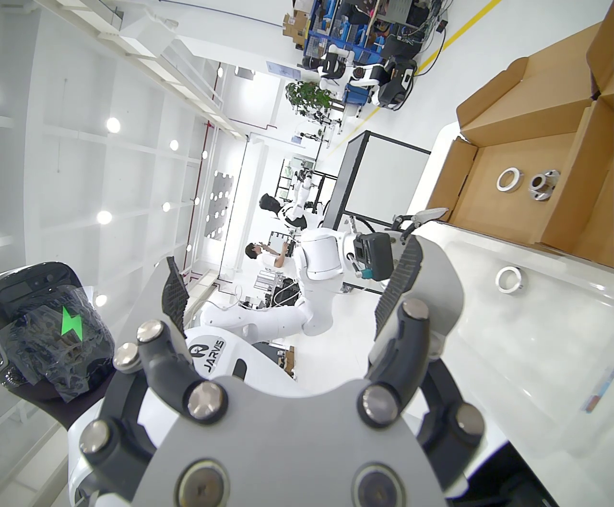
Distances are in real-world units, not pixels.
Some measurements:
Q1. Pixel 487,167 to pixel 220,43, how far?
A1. about 434 cm

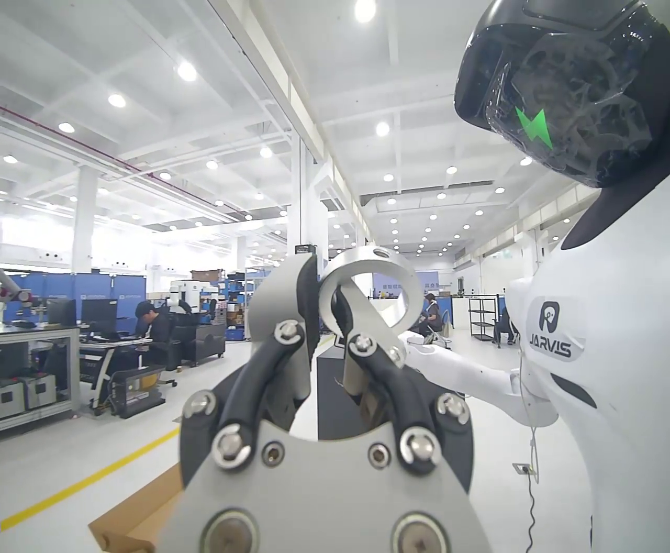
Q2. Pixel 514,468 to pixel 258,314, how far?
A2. about 247 cm

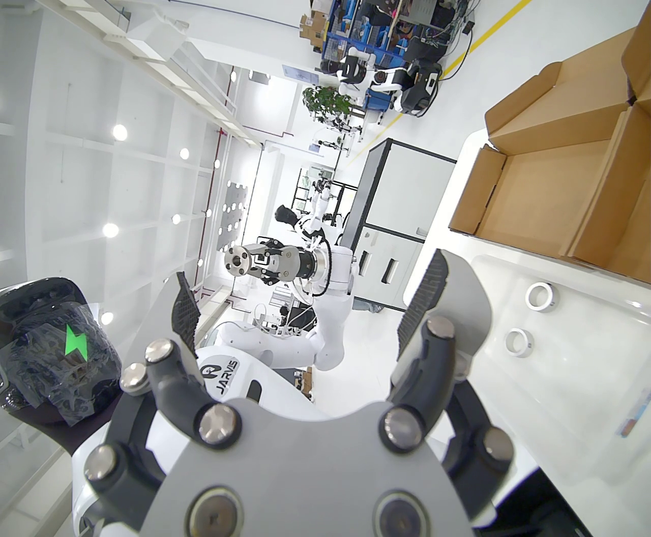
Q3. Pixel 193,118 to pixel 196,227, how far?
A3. about 236 cm

